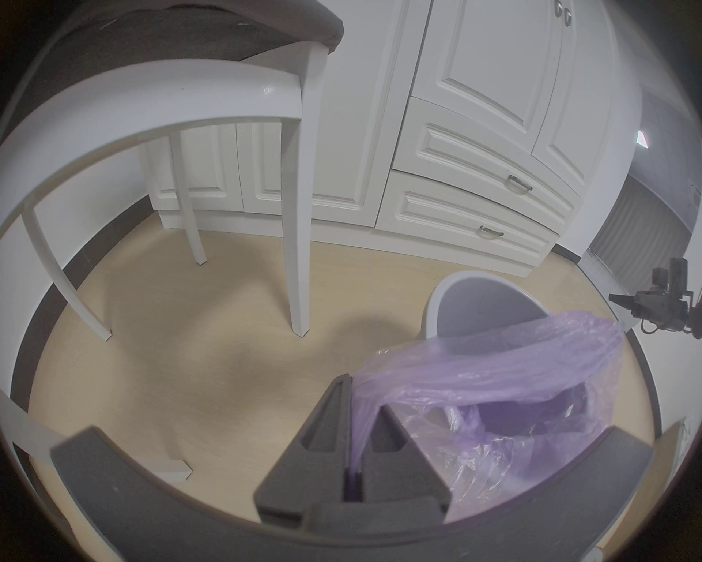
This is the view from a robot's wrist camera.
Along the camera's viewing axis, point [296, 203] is 18.3 cm out.
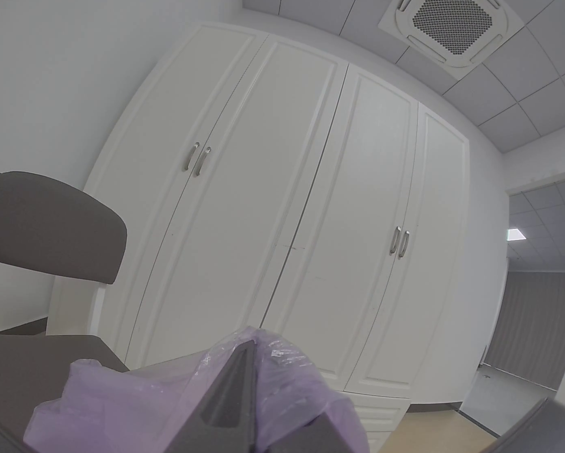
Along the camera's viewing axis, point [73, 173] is 53.1 cm out.
